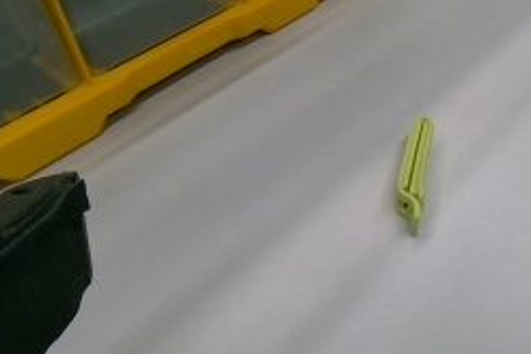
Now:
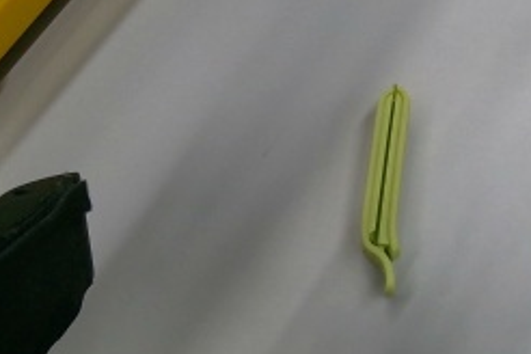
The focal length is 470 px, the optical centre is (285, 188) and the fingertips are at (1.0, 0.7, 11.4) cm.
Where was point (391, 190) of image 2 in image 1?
[419, 168]
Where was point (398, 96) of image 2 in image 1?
[425, 122]
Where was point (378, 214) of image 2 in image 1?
[410, 176]
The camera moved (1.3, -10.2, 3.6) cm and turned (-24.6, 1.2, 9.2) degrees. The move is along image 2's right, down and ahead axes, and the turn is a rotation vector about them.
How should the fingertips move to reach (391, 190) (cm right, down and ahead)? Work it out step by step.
Same point in image 1: (419, 168)
Lens distortion: small
Without the rotation = (419, 168) rotated by (24.6, -1.2, -9.2) degrees = (402, -75)
Parallax in y = -75 - 190 = -265 px
Pixels from centre = -75 - 188 = -263 px
Depth = (focal length × move down - pixels from centre × move ahead) / parallax = (470 × (-10.2) - (-263) × 3.6) / (-265) = (-4794 - (-946.8)) / (-265) = -3847.2 / (-265) = 14.5 cm
Right of the camera = (x - centre x) × depth / focal length = (391 - 285) × 14.5 / 470 = 3.3 cm
Down from the camera = (y - centre y) × depth / focal length = (190 - 188) × 14.5 / 470 = 0.1 cm
Offset = (right, down, depth) - fingertips = (3.3, 0.1, 14.5) - (1.0, 0.7, 11.4) = (2.3, -0.6, 3.1) cm
Between the fingers? no
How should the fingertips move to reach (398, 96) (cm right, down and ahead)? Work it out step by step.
Same point in image 1: (425, 122)
Lens distortion: small
Without the rotation = (425, 122) rotated by (24.6, -1.2, -9.2) degrees = (406, -137)
Parallax in y = -137 - 96 = -233 px
Pixels from centre = -137 - 188 = -325 px
Depth = (focal length × move down - pixels from centre × move ahead) / parallax = (470 × (-10.2) - (-325) × 3.6) / (-233) = (-4794 - (-1170)) / (-233) = -3624 / (-233) = 15.6 cm
Right of the camera = (x - centre x) × depth / focal length = (398 - 285) × 15.6 / 470 = 3.8 cm
Down from the camera = (y - centre y) × depth / focal length = (96 - 188) × 15.6 / 470 = -3.1 cm
Offset = (right, down, depth) - fingertips = (3.8, -3.1, 15.6) - (1.0, 0.7, 11.4) = (2.8, -3.8, 4.2) cm
Between the fingers? no
